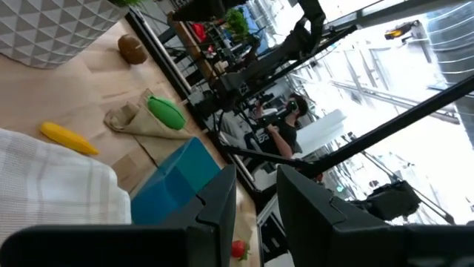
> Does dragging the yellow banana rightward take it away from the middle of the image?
no
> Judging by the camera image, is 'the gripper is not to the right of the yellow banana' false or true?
false
